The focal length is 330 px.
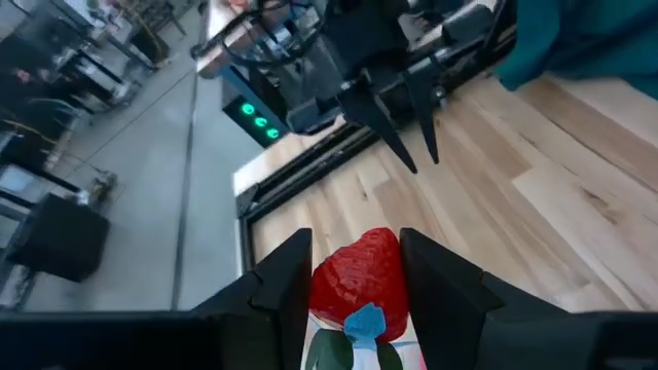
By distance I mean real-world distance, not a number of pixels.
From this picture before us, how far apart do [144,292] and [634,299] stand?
8.596 ft

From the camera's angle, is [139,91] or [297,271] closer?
[297,271]

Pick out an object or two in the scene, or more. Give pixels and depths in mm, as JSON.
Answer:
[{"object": "red strawberry", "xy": [359, 278], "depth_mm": 95}]

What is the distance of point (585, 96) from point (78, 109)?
18.463 ft

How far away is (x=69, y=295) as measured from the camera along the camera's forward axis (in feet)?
9.468

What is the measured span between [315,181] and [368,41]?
36.9 centimetres

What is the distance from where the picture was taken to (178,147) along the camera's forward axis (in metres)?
3.288

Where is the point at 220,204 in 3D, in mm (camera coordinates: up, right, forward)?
(-111, -790, 2365)

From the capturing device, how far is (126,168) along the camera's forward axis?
375.4 cm

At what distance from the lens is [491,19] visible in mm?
267

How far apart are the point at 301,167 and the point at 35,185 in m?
4.191

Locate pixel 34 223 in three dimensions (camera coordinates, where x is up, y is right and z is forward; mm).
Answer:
(-276, -2340, 2592)

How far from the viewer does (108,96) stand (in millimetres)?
4672

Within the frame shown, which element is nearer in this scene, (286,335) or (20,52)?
(286,335)

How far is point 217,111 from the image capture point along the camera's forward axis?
3.241 meters

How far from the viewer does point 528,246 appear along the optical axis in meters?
0.368

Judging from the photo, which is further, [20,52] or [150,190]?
[20,52]

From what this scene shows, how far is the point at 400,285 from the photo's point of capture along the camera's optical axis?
0.098 meters
